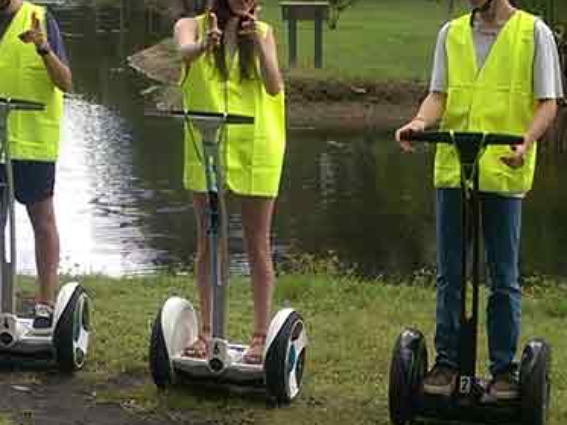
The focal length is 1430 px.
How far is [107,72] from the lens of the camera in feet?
105

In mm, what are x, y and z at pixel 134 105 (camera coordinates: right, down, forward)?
(-2703, -1944, 25833)

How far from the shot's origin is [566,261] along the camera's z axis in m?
13.6

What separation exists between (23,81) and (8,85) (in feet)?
0.25

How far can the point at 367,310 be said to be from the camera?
8.88m

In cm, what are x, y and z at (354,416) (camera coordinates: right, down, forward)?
(32, 90, 633)

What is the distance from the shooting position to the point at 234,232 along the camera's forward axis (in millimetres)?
14023

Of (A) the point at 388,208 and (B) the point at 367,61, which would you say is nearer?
(A) the point at 388,208

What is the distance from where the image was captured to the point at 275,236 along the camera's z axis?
1445 cm

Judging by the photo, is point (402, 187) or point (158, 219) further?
point (402, 187)

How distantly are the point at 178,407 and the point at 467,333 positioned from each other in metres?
1.39

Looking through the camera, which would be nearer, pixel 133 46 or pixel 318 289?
pixel 318 289

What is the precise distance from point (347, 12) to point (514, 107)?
37314 millimetres

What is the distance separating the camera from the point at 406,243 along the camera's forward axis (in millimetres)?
14366

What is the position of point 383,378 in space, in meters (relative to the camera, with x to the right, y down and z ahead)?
(0.49, 0.82, 7.04)

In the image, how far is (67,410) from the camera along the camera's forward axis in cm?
636

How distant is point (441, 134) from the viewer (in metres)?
5.60

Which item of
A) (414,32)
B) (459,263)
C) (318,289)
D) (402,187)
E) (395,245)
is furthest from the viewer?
(414,32)

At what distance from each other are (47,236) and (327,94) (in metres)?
18.2

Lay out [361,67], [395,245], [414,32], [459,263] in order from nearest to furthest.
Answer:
[459,263], [395,245], [361,67], [414,32]

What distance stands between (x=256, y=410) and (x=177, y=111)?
1.38 m

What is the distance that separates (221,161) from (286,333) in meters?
0.81

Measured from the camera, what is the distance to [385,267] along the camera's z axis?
13.1 meters
